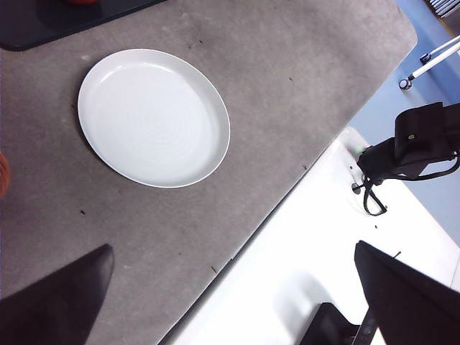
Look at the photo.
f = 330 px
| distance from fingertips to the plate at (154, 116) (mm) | 325 |
